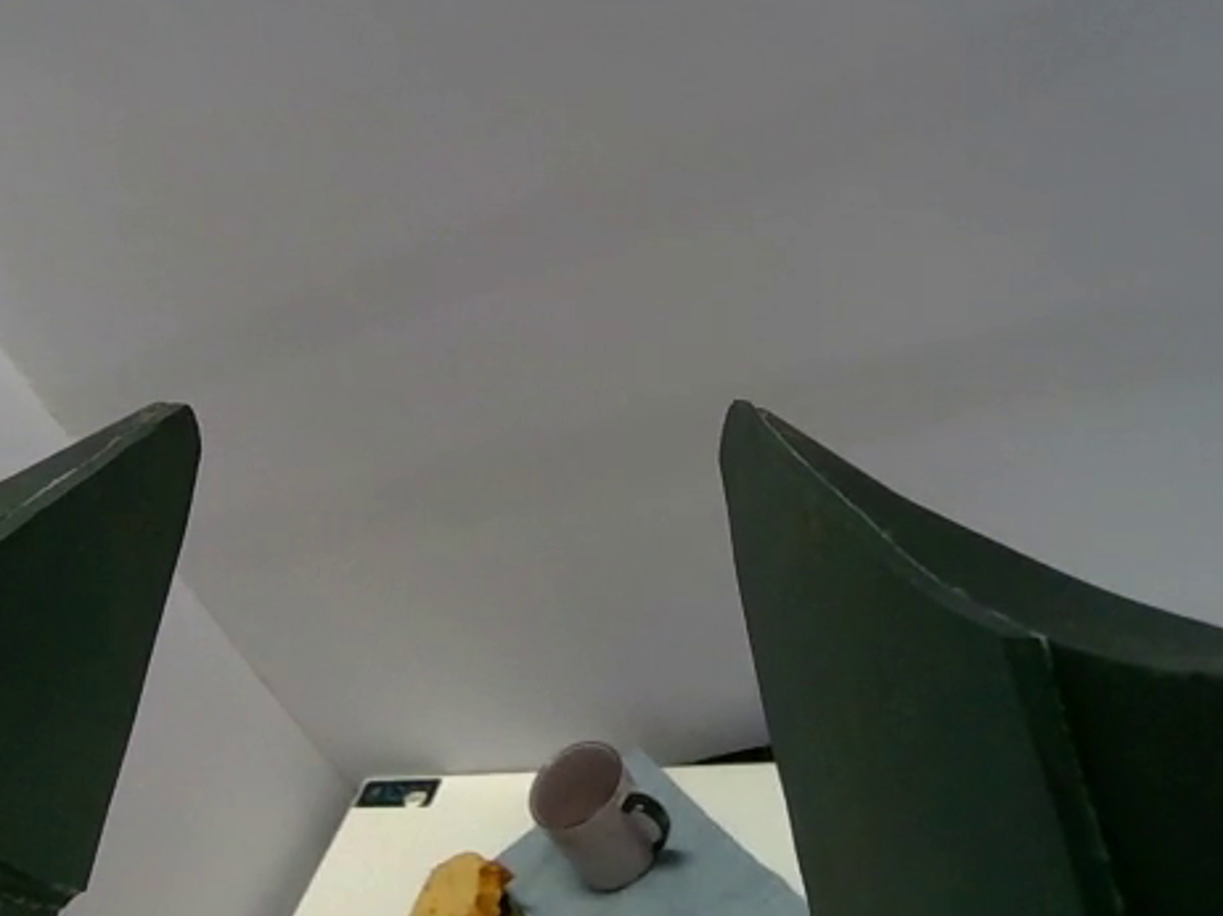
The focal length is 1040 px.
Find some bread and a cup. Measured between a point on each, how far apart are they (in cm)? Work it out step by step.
Bread: pixel (461, 893), depth ≈ 86.7 cm
Cup: pixel (591, 808), depth ≈ 90.2 cm
Gap in the image plane ≈ 12.5 cm
Depth gap = 90.2 − 86.7 = 3.5 cm
Straight-line distance = √(gap in the image plane² + depth gap²) = √(12.5² + 3.5²) = 13.0 cm
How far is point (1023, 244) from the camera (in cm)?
62.2
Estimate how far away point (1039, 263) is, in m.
0.625
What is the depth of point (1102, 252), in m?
0.606
